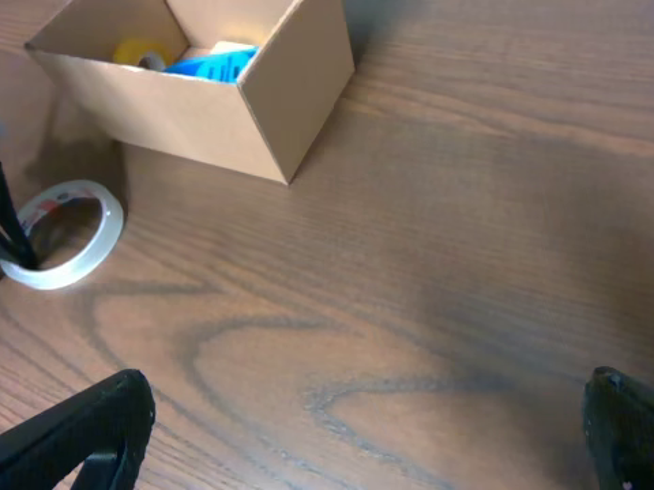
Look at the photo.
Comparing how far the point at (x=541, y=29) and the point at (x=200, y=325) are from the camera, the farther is the point at (x=541, y=29).
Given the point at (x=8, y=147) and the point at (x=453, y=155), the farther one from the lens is the point at (x=8, y=147).
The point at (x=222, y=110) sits 292 mm from the camera.
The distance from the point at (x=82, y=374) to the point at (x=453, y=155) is 298 mm.
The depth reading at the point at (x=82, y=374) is 305 mm.
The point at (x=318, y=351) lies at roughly 275 mm from the camera.
